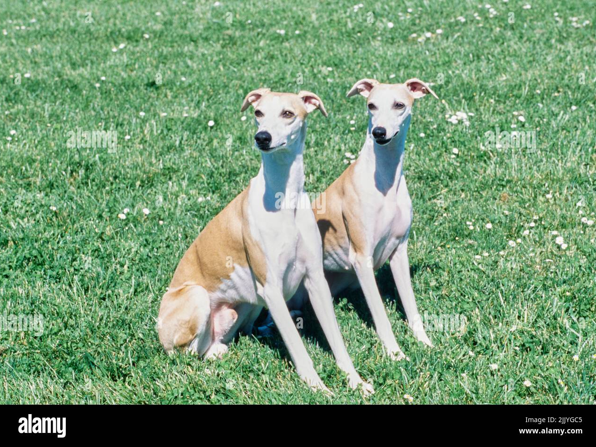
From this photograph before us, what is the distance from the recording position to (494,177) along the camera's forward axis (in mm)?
6595

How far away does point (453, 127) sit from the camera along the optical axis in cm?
749

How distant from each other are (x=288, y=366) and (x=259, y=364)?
7.8 inches

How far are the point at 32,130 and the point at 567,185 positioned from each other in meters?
5.91

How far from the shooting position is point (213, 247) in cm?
456

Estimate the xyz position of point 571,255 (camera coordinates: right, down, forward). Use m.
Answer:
(2.23, 0.26, 5.38)

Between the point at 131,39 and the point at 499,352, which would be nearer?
the point at 499,352

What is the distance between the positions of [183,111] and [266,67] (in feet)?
5.70

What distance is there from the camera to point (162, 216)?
20.5ft

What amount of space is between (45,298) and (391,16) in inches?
306

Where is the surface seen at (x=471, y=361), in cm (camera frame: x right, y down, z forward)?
(113, 91, 433)

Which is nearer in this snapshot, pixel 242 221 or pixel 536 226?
pixel 242 221

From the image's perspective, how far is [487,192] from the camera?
6.41 meters

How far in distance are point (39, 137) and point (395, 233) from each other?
4691 mm

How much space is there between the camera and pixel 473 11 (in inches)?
424

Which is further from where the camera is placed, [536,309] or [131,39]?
[131,39]

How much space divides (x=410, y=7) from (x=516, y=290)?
732 cm

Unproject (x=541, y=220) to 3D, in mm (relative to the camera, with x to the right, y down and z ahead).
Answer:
(2189, -25, 5945)

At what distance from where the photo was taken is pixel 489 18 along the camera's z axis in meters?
10.5

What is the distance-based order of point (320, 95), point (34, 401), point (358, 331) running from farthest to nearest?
1. point (320, 95)
2. point (358, 331)
3. point (34, 401)

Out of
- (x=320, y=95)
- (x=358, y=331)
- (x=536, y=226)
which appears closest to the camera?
(x=358, y=331)

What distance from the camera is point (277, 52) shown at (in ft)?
32.4

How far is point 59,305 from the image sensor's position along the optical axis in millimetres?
5053
